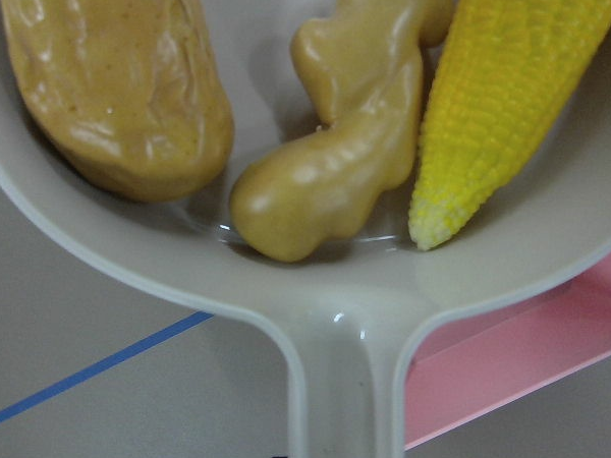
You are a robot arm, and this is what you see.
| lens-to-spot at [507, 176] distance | 6.0 inches. |
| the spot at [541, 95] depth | 5.6 inches. |
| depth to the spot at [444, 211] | 6.1 inches. |
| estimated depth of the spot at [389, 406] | 4.5 inches. |
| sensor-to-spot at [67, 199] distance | 4.9 inches. |
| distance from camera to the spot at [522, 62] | 5.5 inches. |
